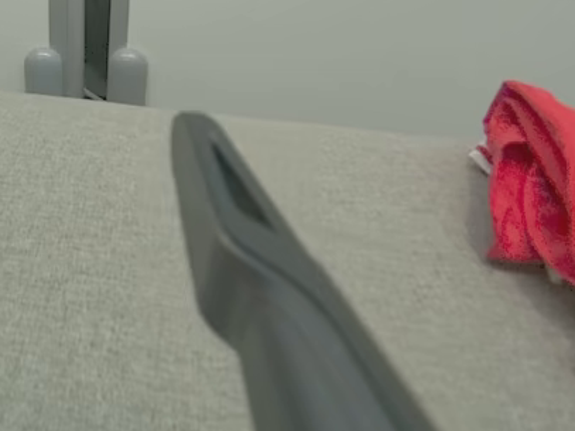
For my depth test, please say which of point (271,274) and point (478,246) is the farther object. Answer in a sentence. Point (478,246) is deeper.
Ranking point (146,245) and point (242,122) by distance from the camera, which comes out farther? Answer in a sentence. Point (242,122) is the farther one.
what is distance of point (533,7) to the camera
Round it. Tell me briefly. Maybe 70 centimeters.
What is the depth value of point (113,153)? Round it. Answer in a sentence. It's about 31 centimeters away.
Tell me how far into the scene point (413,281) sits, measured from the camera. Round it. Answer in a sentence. The camera is 27 centimeters from point (413,281).
